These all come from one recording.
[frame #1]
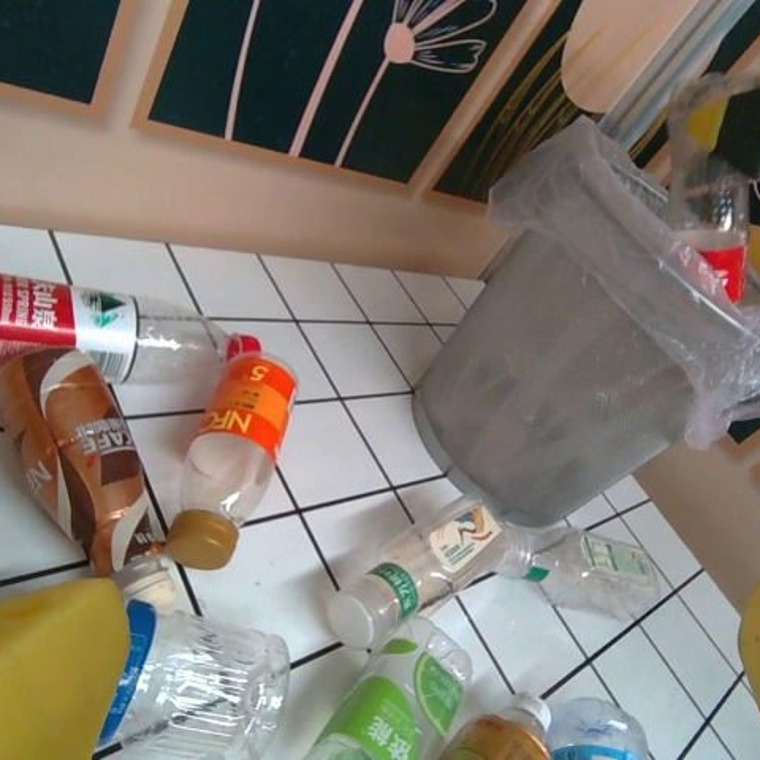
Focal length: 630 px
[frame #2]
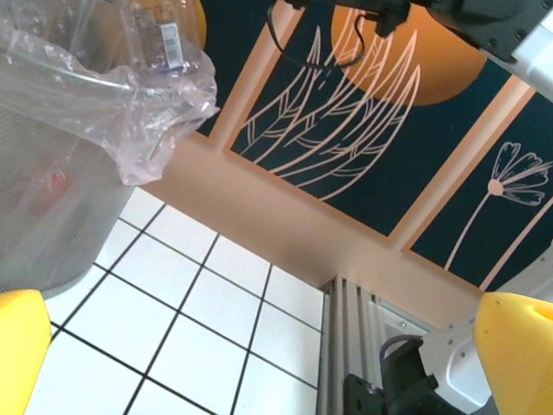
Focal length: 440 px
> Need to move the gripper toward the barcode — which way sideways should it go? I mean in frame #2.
left
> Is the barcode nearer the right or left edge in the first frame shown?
left
